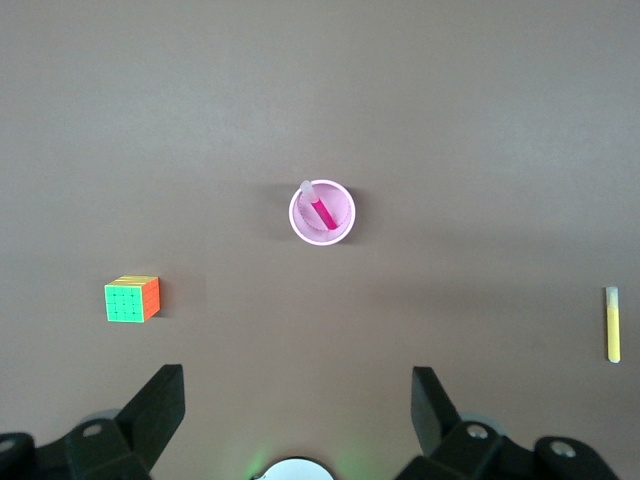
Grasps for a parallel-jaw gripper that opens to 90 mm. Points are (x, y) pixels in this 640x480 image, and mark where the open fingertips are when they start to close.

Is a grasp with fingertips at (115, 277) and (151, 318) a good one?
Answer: Yes

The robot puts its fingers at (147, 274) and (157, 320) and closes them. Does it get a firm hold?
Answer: Yes

